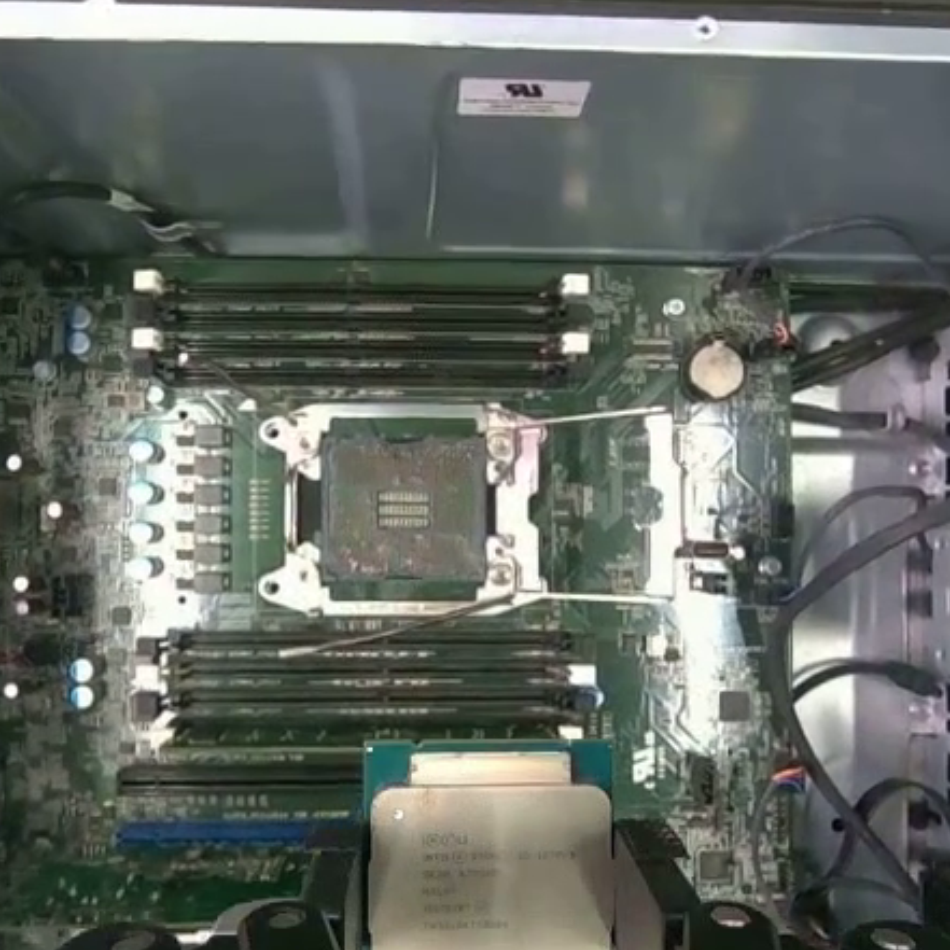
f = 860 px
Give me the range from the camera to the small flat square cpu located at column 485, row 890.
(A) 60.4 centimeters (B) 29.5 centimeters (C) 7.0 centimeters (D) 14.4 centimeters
(D)
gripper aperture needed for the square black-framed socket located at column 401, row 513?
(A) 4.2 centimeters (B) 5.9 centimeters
(B)
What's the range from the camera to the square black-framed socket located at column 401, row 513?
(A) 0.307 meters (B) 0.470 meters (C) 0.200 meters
(A)
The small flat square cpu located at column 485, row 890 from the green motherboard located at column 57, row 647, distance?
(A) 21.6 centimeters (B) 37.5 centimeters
(A)
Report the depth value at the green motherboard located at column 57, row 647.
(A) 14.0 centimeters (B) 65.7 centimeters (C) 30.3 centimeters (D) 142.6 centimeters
(C)
